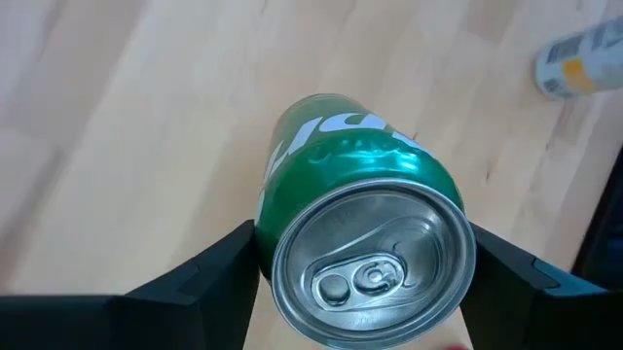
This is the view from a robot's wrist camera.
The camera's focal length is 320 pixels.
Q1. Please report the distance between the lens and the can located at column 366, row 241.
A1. Around 0.080 metres

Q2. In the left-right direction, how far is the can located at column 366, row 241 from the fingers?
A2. Right by 0.003 metres

